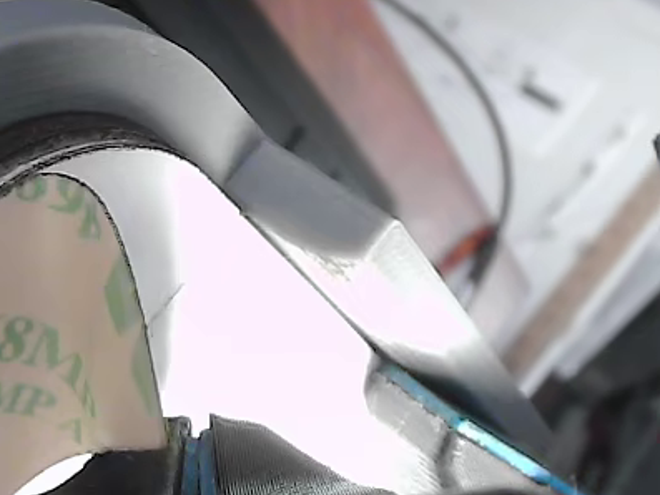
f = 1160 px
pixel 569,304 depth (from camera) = 159 centimetres
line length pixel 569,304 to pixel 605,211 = 17 centimetres
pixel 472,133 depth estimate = 170 centimetres
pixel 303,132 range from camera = 68 centimetres
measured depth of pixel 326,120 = 69 centimetres
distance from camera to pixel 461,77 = 173 centimetres
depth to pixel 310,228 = 13 centimetres
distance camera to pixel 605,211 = 167 centimetres
